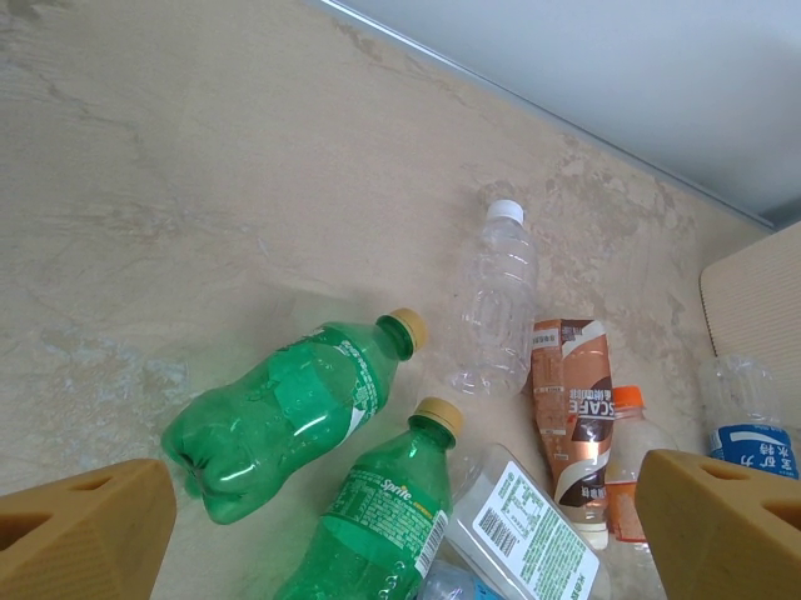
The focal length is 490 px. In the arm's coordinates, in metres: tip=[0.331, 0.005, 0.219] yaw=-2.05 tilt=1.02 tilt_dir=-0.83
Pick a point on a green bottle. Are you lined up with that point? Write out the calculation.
Green bottle: at (248, 431)
Spot straight below the gripper: (222, 512)
Gap right in the picture ≈ 0.003 m
Gap up in the picture ≈ 0.033 m
Picture right, in the arm's axes = (cos(yaw), sin(yaw)) = (cos(-2.05), sin(-2.05)) = (-0.461, -0.887)
Picture up, in the arm's axes = (-sin(yaw), cos(yaw)) = (0.887, -0.461)
Move = gap right × picture right + gap up × picture up = 0.003 × (-0.461, -0.887) + 0.033 × (0.887, -0.461) = (0.028, -0.018) m
New position = tip + move = (0.331, 0.005) + (0.028, -0.018) = (0.359, -0.013) m
Length of the move = √(0.028² + (-0.018)²) = 0.033 m
Lined up (within 0.02 m)? 0.033 ≥ 0.02, so no
